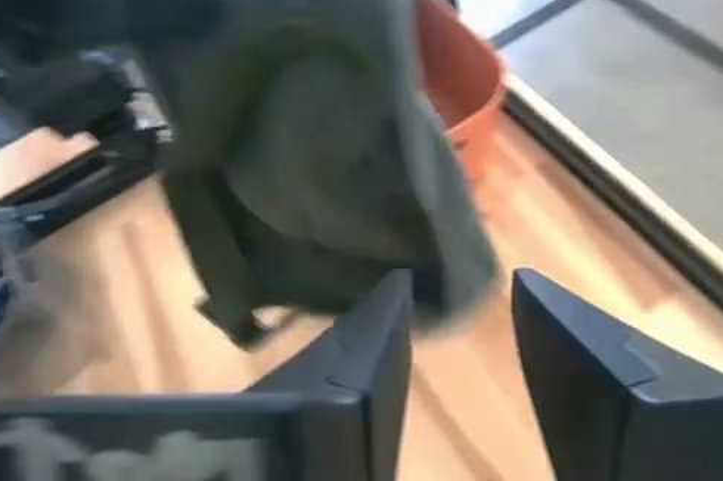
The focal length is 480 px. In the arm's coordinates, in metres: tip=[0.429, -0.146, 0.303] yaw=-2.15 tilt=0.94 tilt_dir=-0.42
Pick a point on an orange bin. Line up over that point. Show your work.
Orange bin: pixel (462, 67)
Going straight down, the gripper lands at: (522, 453)
Error right in the picture ≈ -0.022 m
Error up in the picture ≈ 0.335 m
Picture right, in the arm's axes = (cos(yaw), sin(yaw)) = (cos(-2.15), sin(-2.15)) = (-0.547, -0.837)
Picture up, in the arm's axes = (-sin(yaw), cos(yaw)) = (0.837, -0.547)
Move = error right × picture right + error up × picture up = -0.022 × (-0.547, -0.837) + 0.335 × (0.837, -0.547) = (0.292, -0.165) m
Goal = tip + move = (0.429, -0.146) + (0.292, -0.165) = (0.721, -0.311) m
Distance to move = √(0.292² + (-0.165)²) = 0.335 m
Already lined up (within 0.02 m)? 0.335 ≥ 0.02, so no
